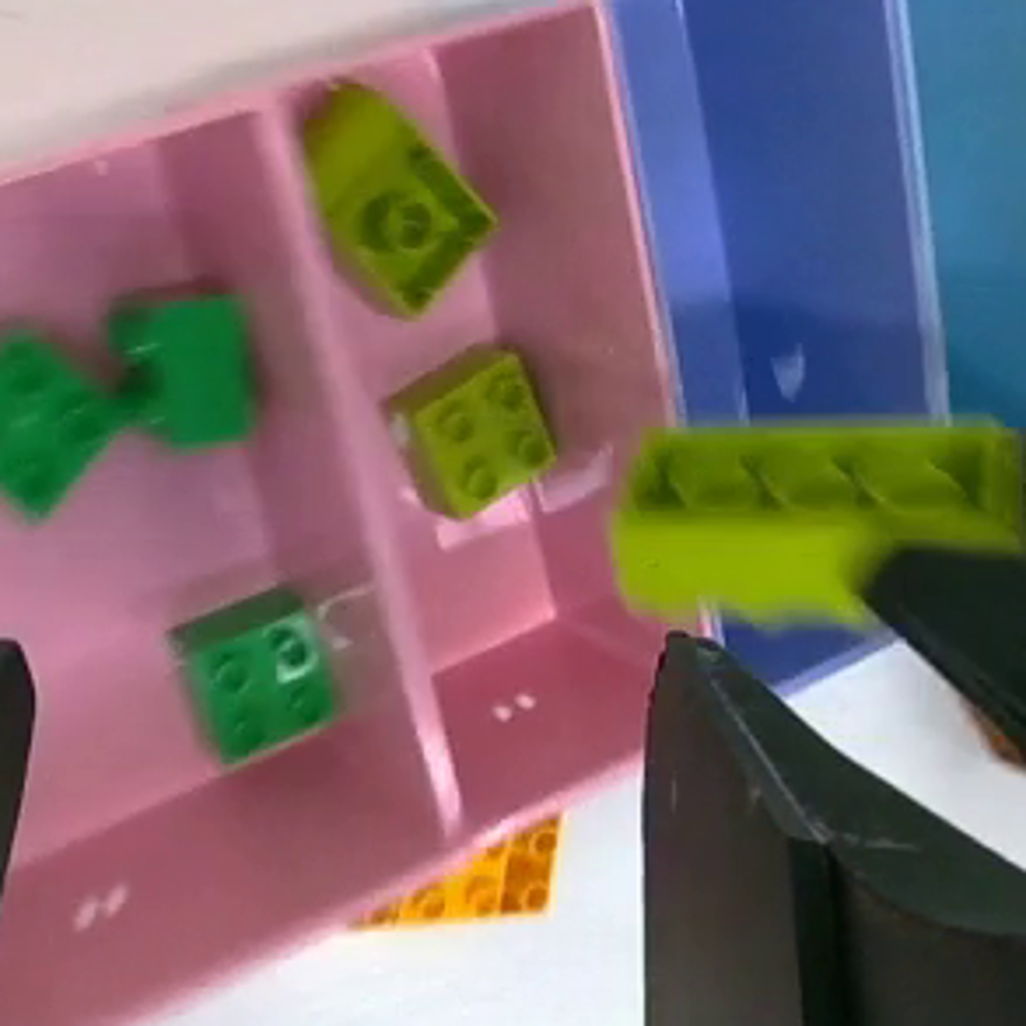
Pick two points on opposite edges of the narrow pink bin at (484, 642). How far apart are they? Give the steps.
Physical size ≈ 17.5 cm
Edge pixels: (2, 185), (230, 972)
Apparent size = √((230 - 2)² + (972 - 185)²) = 819 px
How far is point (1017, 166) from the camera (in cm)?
37.2
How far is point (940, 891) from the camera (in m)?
0.08
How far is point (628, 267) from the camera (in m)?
0.29
